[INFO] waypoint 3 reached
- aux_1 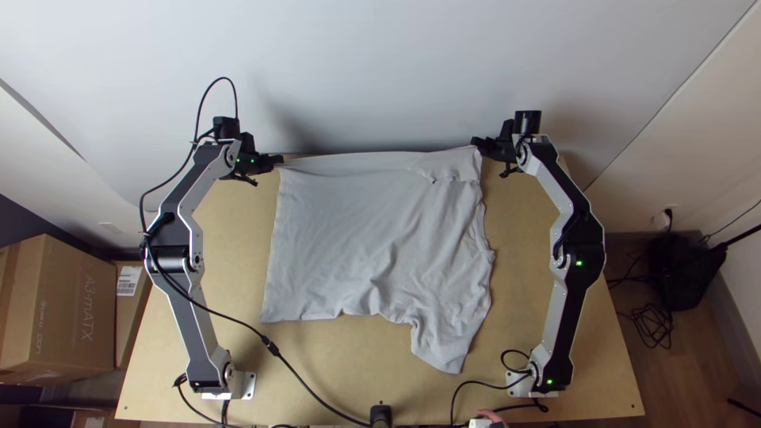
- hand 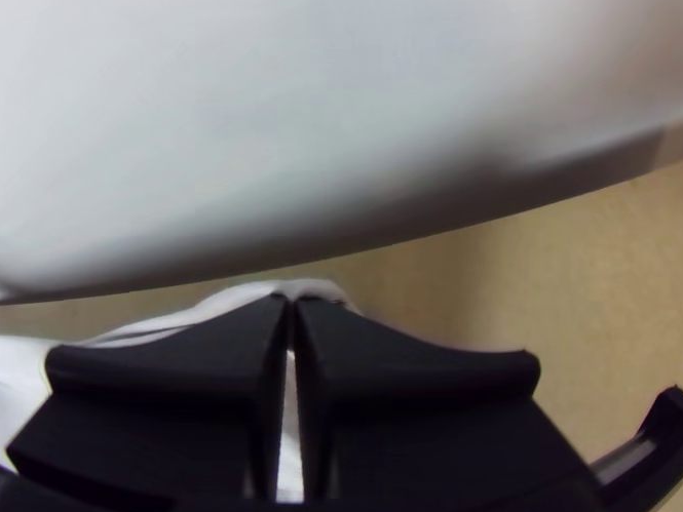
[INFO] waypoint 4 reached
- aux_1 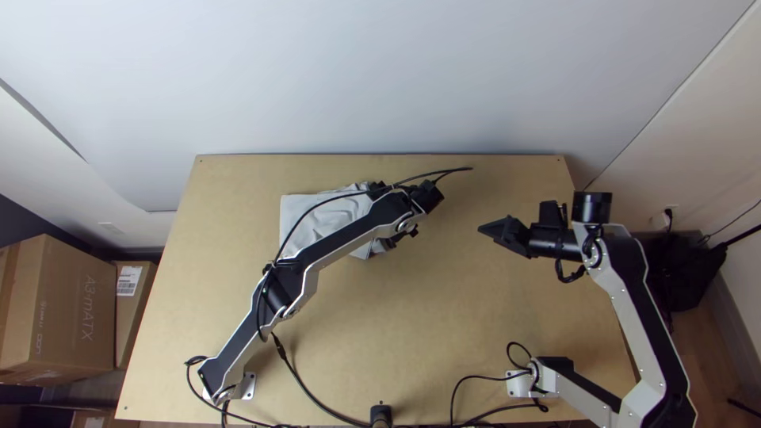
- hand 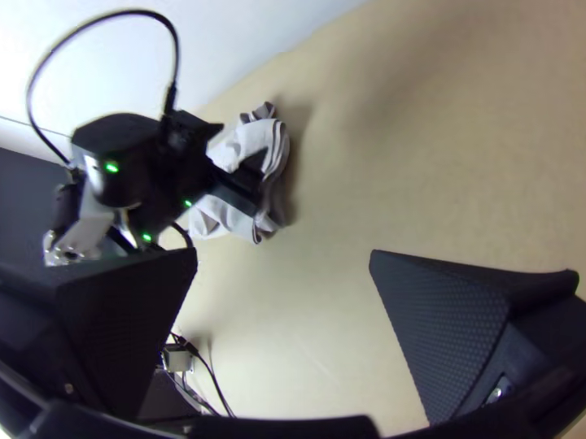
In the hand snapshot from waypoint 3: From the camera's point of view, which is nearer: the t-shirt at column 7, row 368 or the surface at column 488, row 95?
Going with the surface at column 488, row 95.
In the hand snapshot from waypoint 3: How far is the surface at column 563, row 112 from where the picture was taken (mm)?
I'd say 180 mm.
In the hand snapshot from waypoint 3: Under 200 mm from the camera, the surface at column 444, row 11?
yes
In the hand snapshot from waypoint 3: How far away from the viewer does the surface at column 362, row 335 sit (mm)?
Somewhere near 67 mm.
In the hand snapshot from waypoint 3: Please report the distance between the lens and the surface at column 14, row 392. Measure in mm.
Close to 234 mm.
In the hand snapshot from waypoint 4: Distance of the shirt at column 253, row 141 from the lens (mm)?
450 mm from the camera.
